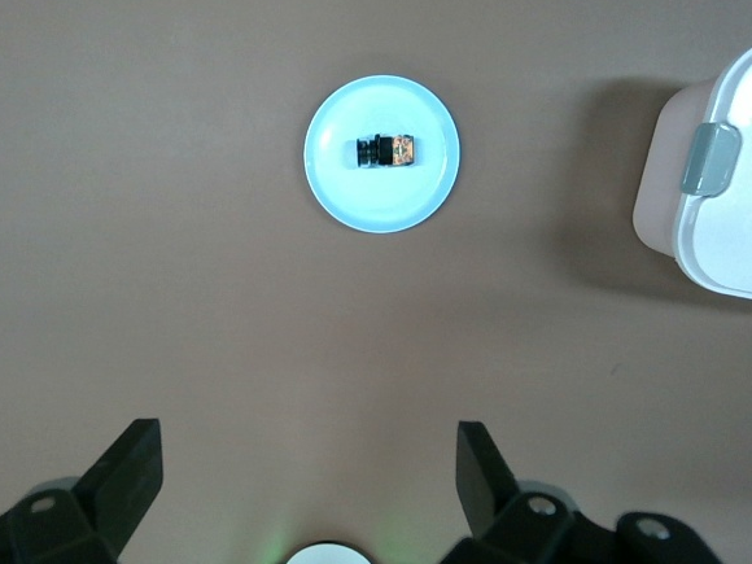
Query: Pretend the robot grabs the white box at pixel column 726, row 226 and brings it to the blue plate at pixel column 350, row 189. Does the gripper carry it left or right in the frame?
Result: left
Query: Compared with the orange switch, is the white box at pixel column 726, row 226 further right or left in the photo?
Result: right
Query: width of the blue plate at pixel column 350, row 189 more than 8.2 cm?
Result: Yes
